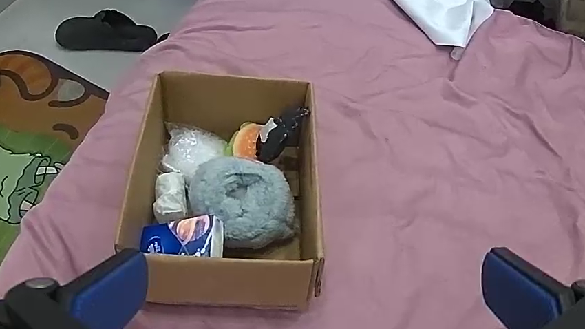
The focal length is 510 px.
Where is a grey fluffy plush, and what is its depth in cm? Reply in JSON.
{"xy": [247, 194], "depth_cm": 44.2}
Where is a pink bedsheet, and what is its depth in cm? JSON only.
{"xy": [534, 144], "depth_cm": 61.0}
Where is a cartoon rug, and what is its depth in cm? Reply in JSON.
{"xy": [40, 110], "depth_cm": 113.8}
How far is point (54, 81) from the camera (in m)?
1.212
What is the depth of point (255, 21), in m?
0.712
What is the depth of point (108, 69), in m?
1.275
